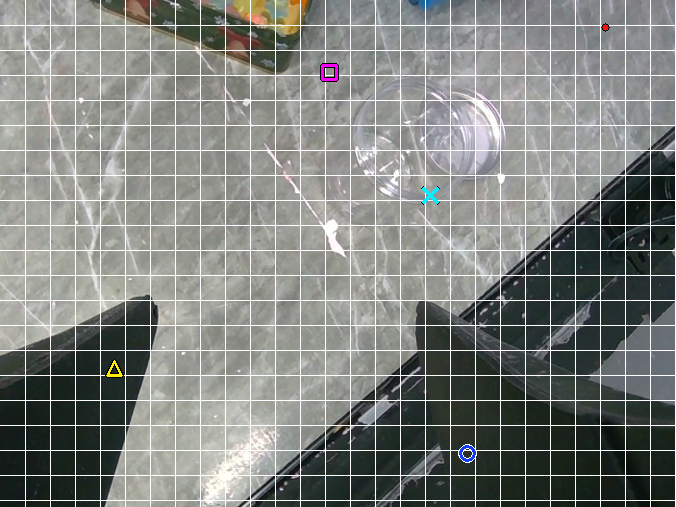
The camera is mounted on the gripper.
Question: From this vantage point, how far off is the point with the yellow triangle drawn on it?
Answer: 11.3 centimetres

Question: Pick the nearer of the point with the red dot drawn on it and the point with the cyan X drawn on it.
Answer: the point with the cyan X drawn on it

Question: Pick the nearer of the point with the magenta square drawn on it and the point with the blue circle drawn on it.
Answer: the point with the blue circle drawn on it

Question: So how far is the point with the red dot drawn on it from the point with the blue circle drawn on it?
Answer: 55.4 centimetres

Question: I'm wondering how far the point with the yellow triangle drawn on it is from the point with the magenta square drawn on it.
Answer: 34.8 centimetres

